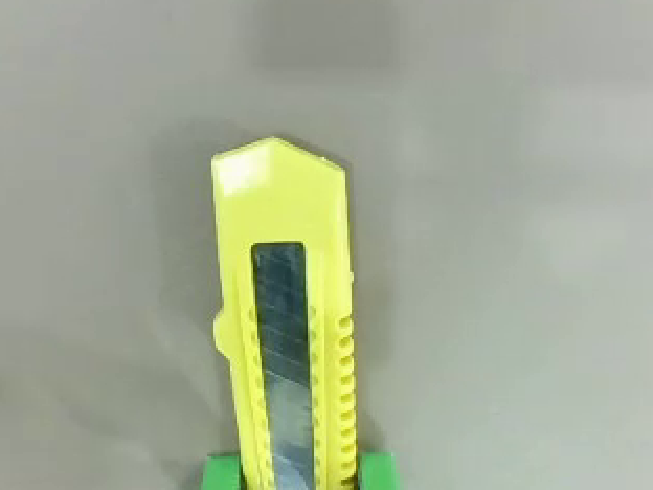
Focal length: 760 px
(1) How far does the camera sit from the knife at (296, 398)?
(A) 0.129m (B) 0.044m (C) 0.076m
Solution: A
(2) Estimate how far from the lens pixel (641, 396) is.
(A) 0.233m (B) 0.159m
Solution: B
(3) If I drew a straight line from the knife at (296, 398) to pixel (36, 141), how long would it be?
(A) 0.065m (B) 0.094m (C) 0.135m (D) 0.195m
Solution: A
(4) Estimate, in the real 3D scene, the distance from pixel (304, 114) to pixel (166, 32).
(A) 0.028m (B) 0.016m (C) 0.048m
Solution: A
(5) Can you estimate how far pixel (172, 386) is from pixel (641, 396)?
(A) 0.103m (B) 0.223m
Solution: A
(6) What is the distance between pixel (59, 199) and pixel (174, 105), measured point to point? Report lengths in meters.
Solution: 0.028m
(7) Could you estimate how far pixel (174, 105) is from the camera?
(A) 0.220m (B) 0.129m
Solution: B
